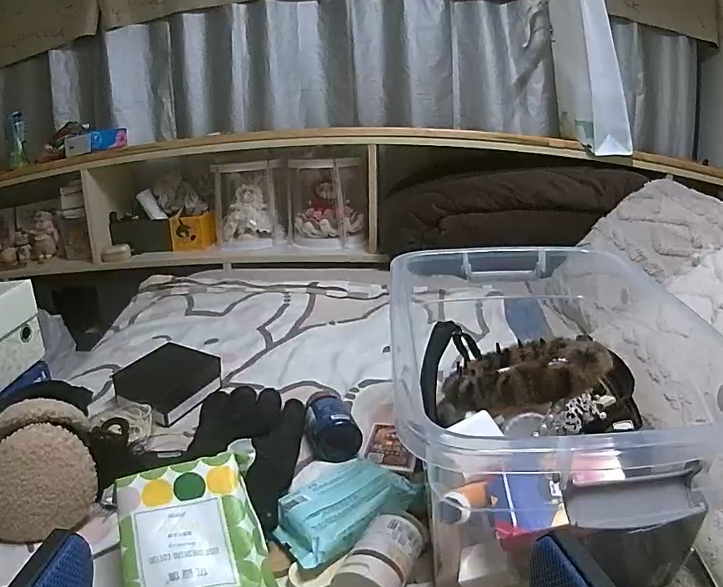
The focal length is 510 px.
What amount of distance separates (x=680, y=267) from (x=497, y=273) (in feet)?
1.212

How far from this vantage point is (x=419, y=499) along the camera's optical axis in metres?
0.432

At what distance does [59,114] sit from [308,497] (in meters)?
1.474

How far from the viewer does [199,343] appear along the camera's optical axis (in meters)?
0.781

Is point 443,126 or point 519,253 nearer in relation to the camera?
point 519,253

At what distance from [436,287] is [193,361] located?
0.329 m

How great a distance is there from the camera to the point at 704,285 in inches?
22.13

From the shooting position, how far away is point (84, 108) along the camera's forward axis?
1.353 metres

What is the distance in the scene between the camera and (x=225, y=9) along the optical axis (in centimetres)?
124.5

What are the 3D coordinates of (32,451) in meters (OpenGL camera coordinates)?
(-0.291, -0.130, -0.371)

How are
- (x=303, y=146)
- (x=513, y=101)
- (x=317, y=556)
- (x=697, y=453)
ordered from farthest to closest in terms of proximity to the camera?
(x=513, y=101) > (x=303, y=146) > (x=317, y=556) > (x=697, y=453)

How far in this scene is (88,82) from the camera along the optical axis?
1.326 meters

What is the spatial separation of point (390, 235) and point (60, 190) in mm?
862

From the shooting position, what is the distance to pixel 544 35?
1.201 m

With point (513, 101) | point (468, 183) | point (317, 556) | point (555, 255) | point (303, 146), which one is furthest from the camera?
point (513, 101)

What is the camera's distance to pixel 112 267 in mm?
1193

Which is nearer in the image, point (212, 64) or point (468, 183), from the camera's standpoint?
point (468, 183)

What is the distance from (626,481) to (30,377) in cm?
71.5

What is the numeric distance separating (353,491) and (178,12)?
1386 mm

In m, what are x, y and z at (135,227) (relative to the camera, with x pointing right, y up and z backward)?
(-0.572, 0.187, -1.225)

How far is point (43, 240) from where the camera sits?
4.082 feet

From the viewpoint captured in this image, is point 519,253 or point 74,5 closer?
point 519,253

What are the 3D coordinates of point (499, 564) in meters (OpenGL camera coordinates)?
(0.097, -0.176, -0.298)
